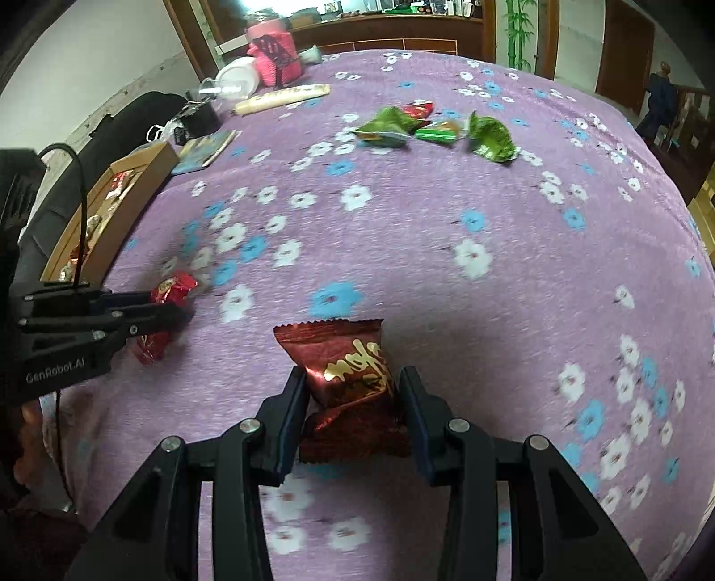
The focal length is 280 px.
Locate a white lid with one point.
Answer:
(239, 76)

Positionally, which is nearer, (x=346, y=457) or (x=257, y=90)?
(x=346, y=457)

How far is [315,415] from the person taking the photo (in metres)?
0.097

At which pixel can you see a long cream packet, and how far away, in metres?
[281, 96], 0.301 metres

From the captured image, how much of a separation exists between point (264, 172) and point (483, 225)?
0.191 m

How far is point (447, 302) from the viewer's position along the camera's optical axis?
0.140m

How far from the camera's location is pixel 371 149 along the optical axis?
216 mm

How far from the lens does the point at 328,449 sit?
0.093 m

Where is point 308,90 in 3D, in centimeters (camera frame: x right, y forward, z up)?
(-6.5, 29.8, 29.7)

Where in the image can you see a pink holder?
(272,60)

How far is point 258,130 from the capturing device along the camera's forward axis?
281 mm

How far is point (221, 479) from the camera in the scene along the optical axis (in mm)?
52

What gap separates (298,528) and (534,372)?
0.139 meters

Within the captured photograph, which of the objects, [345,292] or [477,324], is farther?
[345,292]

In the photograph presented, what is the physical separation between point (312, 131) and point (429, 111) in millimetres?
127

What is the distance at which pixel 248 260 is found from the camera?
177 mm

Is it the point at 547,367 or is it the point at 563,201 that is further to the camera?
the point at 563,201

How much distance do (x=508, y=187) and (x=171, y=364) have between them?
27.1 cm

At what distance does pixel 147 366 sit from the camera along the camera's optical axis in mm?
150

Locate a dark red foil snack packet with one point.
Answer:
(353, 371)

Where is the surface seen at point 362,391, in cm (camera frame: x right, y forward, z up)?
(0.3, 9.8, -3.3)
